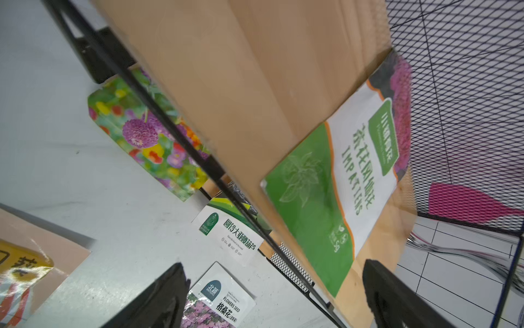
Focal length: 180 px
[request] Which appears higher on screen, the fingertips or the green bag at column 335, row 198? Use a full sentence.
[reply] The green bag at column 335, row 198 is higher in the image.
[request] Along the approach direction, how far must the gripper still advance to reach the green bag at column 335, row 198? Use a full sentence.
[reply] For the fingertips to be even with the green bag at column 335, row 198, the arm must advance 1.0 in.
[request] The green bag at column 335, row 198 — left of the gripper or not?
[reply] no
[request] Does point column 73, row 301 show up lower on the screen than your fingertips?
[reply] Yes.
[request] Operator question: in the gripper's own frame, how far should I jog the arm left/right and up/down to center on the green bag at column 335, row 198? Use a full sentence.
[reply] To center the green bag at column 335, row 198 on the tool axis, the gripper moves 1.6 in to the right and 0.9 in up.
